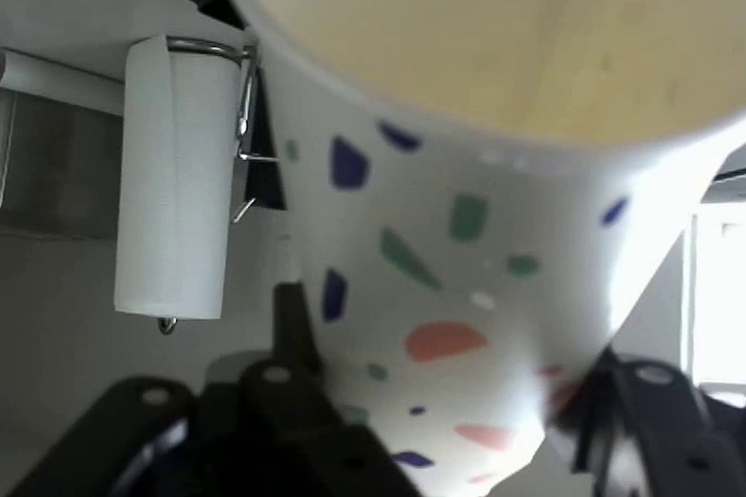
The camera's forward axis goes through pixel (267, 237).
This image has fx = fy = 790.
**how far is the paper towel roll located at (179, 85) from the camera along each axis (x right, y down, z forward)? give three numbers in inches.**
-3.6, -6.3, 32.4

